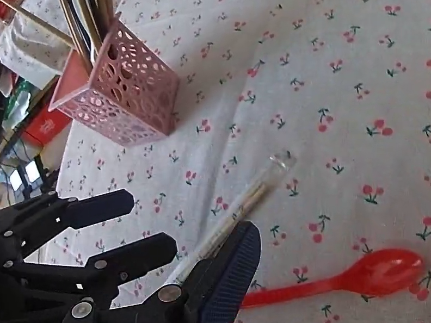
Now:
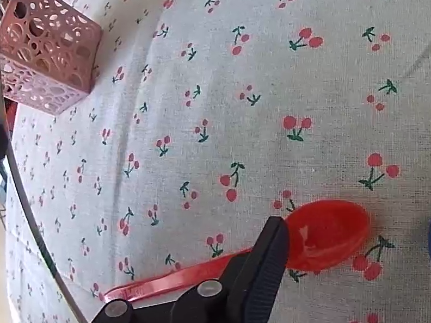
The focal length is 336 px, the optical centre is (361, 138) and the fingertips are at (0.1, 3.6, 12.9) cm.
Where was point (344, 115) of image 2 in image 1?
[407, 187]
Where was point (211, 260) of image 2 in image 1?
[296, 285]
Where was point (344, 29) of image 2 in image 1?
[408, 124]
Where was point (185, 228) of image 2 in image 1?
[273, 260]
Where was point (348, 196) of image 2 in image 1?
[408, 243]
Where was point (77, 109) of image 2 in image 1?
[153, 147]
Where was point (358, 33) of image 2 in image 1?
[419, 129]
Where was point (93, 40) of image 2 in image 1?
[173, 88]
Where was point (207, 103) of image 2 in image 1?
[297, 166]
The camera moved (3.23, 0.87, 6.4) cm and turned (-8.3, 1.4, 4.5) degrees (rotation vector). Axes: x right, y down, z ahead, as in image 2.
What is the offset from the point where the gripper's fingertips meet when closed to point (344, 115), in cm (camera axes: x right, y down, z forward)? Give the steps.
In image 1: (407, 187)
Lens distortion: small
Without the rotation = (407, 187) rotated by (8.3, -1.4, -4.5) degrees = (400, 135)
Parallax in x = 400 - 344 = 56 px
Pixels from centre = 400 - 361 = 39 px
Depth = (focal length × move right - pixels from centre × move ahead) / parallax = (336 × 3.23 - 39 × 6.4) / 56 = (1085.28 - 249.6) / 56 = 835.68 / 56 = 14.9 cm
Right of the camera = (x - centre x) × depth / focal length = (344 - 361) × 14.9 / 336 = -0.8 cm
Down from the camera = (y - centre y) × depth / focal length = (115 - 138) × 14.9 / 336 = -1.0 cm
From the fingertips = (right, down, depth) - fingertips = (-0.8, -1.0, 14.9) - (0.1, 3.6, 12.9) = (-0.9, -4.6, 2.0) cm
Between the fingers? no
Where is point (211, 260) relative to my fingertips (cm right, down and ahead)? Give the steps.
In image 1: (296, 285)
Lens distortion: too large to triangulate
Depth by eye ≈ 14.2 cm
Right of the camera ≈ -7.2 cm
Down from the camera ≈ 5.9 cm
From the fingertips = (right, down, depth) - fingertips = (-7.2, 5.9, 14.2) - (0.1, 3.6, 12.9) = (-7.3, 2.3, 1.3) cm
Between the fingers? no
